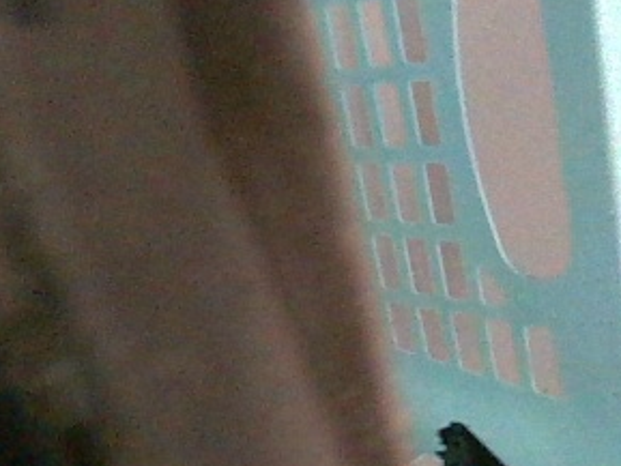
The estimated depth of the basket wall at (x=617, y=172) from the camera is 23.7 centimeters.
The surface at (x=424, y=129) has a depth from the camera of 27.4 centimeters.
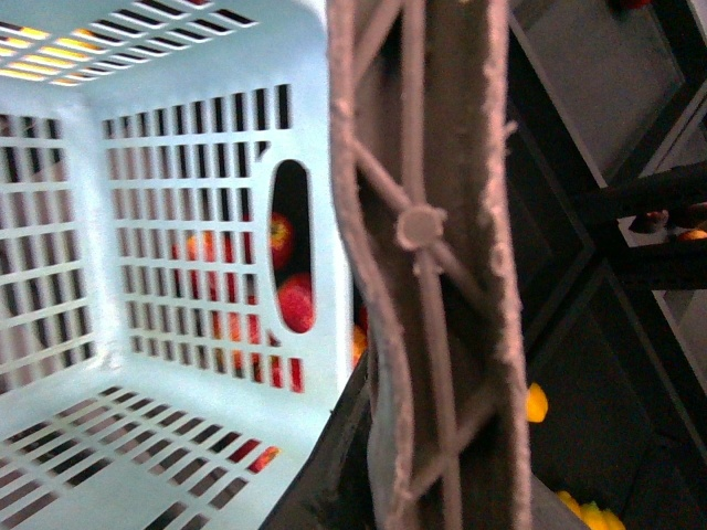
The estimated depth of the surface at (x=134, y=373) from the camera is 33.2 centimeters.
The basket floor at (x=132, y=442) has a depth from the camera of 27.6 centimeters.
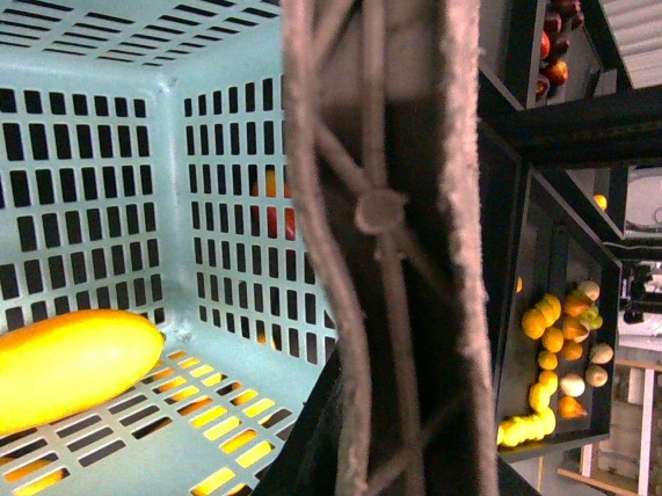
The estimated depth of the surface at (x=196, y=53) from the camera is 28.4 centimeters.
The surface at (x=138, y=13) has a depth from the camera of 21.7 centimeters.
